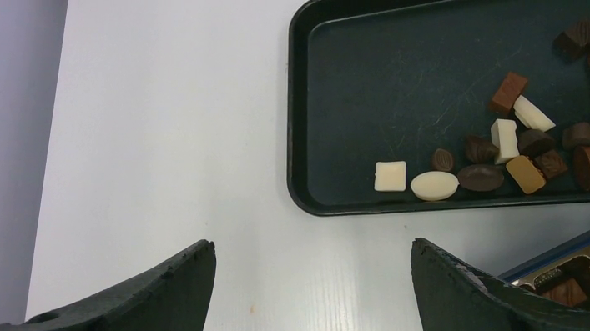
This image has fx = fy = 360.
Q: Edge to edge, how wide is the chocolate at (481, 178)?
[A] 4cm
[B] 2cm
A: B
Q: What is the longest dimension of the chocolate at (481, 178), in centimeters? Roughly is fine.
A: 4cm.
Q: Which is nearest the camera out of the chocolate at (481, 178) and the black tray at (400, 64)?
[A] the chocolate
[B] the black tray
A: A
